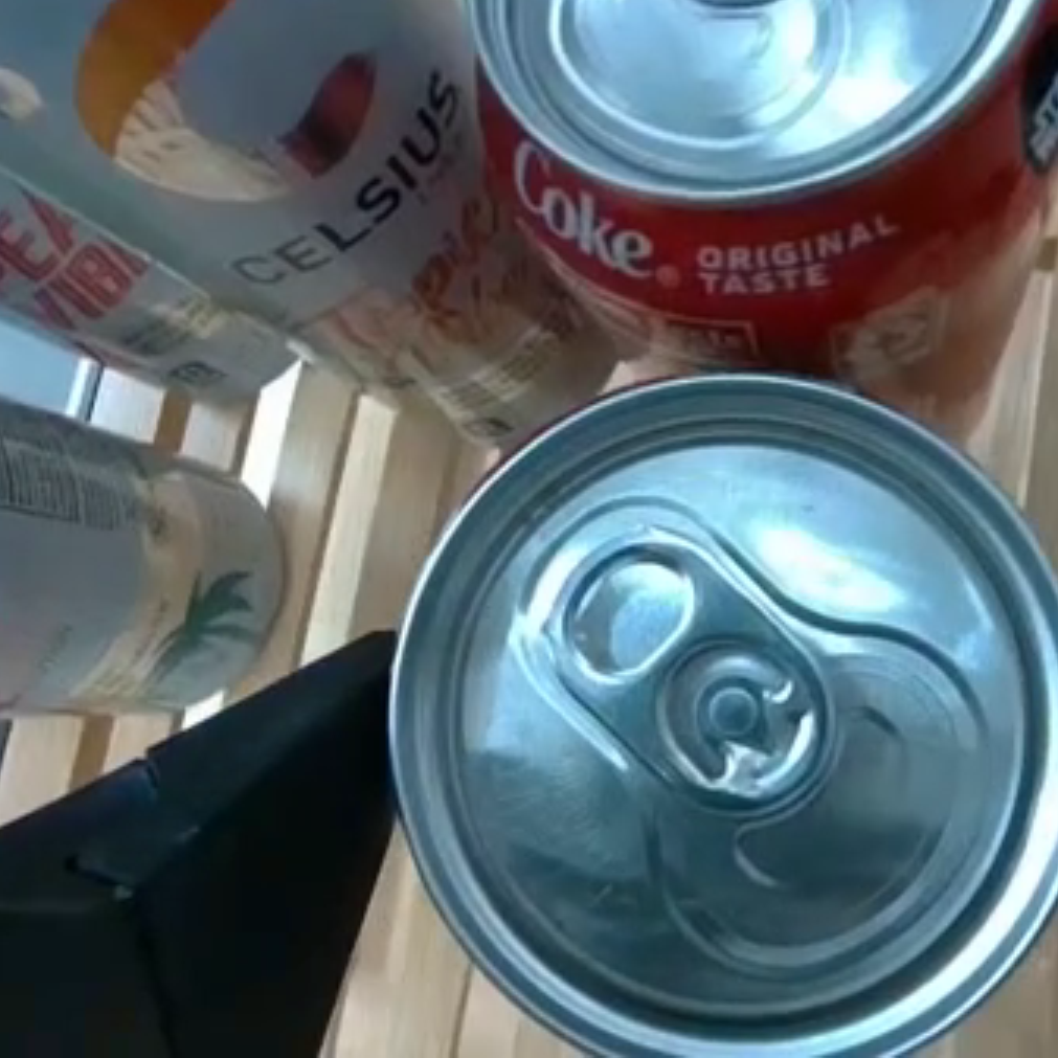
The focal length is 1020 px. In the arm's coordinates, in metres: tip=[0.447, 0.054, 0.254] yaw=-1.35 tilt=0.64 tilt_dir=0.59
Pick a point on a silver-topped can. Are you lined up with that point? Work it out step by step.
Silver-topped can: pixel (739, 711)
Where the gripper would land, going straight down: (737, 678)
Error right in the picture ~ 0.005 m
Error up in the picture ~ -0.005 m
Picture right, in the arm's axes = (cos(yaw), sin(yaw)) = (cos(-1.35), sin(-1.35)) = (0.219, -0.976)
Picture up, in the arm's axes = (-sin(yaw), cos(yaw)) = (0.976, 0.219)
Move = error right * picture right + error up * picture up = 0.005 * (0.219, -0.976) + (-0.005) * (0.976, 0.219) = (-0.004, -0.006) m
Goal = tip + move = (0.447, 0.054) + (-0.004, -0.006) = (0.443, 0.048) m
Distance to move = sqrt((-0.004)**2 + (-0.006)**2) = 0.007 m
Lined up (within 0.02 m)? 0.007 < 0.02, so yes
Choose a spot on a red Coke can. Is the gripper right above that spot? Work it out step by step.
Red Coke can: pixel (802, 120)
Where the gripper would land, going straight down: (737, 678)
Error right in the picture ~ 0.013 m
Error up in the picture ~ 0.042 m
Picture right, in the arm's axes = (cos(yaw), sin(yaw)) = (cos(-1.35), sin(-1.35)) = (0.219, -0.976)
Picture up, in the arm's axes = (-sin(yaw), cos(yaw)) = (0.976, 0.219)
Move = error right * picture right + error up * picture up = 0.013 * (0.219, -0.976) + 0.042 * (0.976, 0.219) = (0.044, -0.003) m
Goal = tip + move = (0.447, 0.054) + (0.044, -0.003) = (0.491, 0.051) m
Distance to move = sqrt(0.044**2 + (-0.003)**2) = 0.044 m
Lined up (within 0.02 m)? 0.044 >= 0.02, so no
